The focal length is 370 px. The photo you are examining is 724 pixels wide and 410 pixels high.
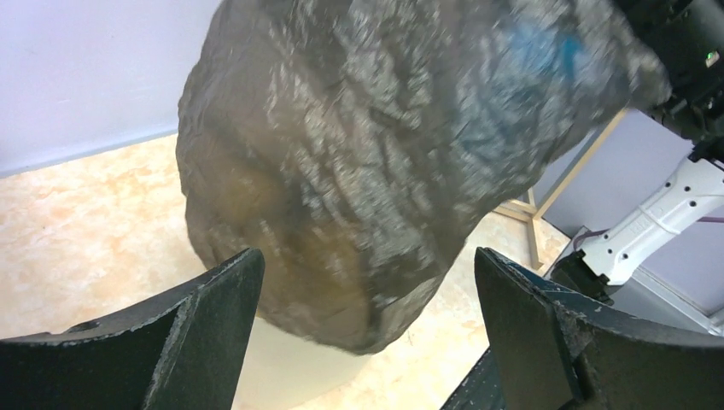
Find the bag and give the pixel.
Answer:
(384, 128)

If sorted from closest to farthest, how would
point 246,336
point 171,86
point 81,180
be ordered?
point 246,336
point 81,180
point 171,86

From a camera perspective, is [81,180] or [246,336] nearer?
[246,336]

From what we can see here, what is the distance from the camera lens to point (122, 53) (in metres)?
0.627

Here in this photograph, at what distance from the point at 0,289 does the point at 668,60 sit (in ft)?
2.385

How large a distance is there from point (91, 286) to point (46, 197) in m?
0.197

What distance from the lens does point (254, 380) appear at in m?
0.468

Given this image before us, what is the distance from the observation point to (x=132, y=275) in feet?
1.719

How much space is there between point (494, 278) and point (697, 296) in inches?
36.55

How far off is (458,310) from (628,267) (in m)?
0.254

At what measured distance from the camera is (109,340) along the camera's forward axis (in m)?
0.060

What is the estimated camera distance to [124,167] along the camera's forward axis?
0.659m

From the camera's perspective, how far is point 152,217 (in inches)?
23.63

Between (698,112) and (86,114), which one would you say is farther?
(86,114)

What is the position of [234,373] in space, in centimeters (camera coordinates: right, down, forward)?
(-4.3, 5.4, 11.6)

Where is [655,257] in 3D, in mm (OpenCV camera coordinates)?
(621, 113, 788)

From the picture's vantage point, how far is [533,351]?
0.095m

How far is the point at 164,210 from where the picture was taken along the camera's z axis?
0.615 metres
